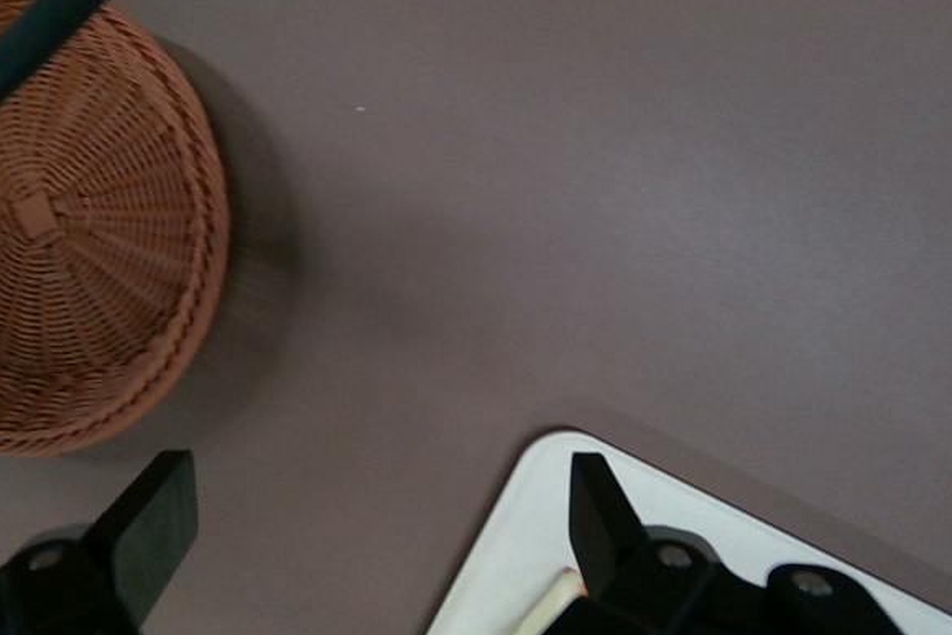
Prompt: Would you say the round woven wicker basket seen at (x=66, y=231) is less than 20 cm from the gripper's fingertips? Yes or no?
Response: No.

